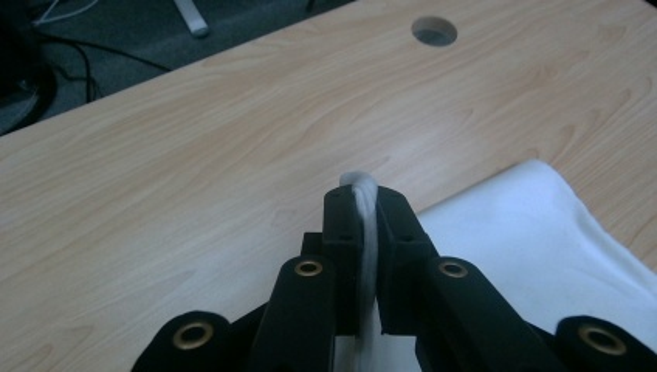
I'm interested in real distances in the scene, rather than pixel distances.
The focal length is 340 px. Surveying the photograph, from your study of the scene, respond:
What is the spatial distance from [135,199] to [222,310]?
4.58 inches

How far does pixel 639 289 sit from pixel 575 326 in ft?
0.846

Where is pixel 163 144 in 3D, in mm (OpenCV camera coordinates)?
(-143, -36, 290)

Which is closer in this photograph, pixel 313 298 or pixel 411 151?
pixel 313 298

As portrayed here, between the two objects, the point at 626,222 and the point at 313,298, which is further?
the point at 626,222

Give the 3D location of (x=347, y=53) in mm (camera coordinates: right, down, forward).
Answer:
(20, -137, 345)

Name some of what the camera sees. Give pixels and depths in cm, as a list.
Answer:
- white cloth (543,233): 25.5 cm

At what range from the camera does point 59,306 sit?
228 millimetres

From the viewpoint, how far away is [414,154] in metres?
0.289

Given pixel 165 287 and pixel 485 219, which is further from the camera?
pixel 485 219

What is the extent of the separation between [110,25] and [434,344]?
178.1cm

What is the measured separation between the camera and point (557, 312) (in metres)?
0.224

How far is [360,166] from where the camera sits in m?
0.283

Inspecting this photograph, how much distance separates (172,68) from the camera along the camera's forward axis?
129.4cm

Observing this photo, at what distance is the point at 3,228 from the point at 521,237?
39.2 cm

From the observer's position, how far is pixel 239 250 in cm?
24.8

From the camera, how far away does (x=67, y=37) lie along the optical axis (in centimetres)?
136.6

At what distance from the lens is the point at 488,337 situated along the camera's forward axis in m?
0.051
